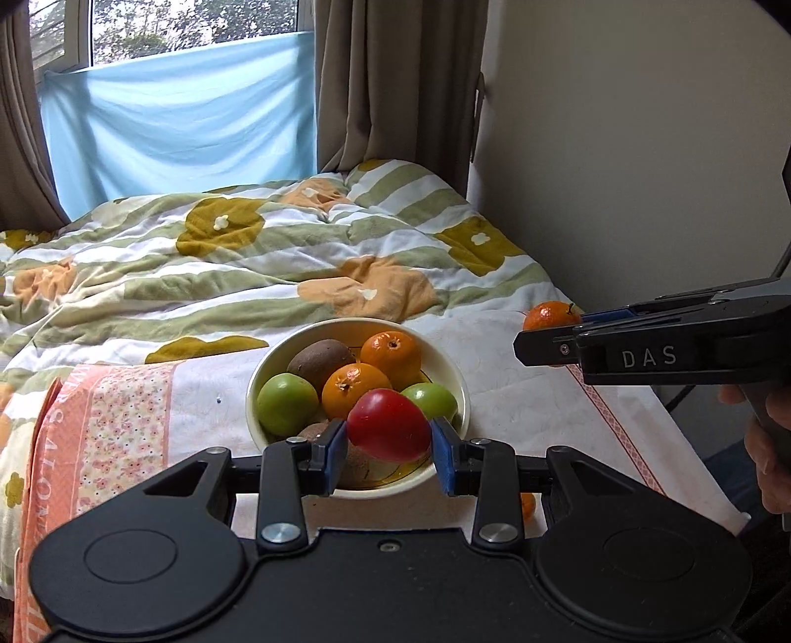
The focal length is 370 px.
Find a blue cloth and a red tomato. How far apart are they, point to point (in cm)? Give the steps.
Blue cloth: pixel (223, 114), depth ≈ 110.3 cm
Red tomato: pixel (385, 425), depth ≈ 13.7 cm
Difference in the image plane ≈ 109.8 cm
Depth difference = 110.3 − 13.7 = 96.6 cm
Straight-line distance = √(difference in the image plane² + depth difference²) = √(109.8² + 96.6²) = 146.2 cm
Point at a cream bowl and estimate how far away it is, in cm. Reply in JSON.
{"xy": [352, 331], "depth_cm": 38.6}
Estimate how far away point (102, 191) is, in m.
1.07
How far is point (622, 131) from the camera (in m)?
0.67
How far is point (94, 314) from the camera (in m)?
0.64
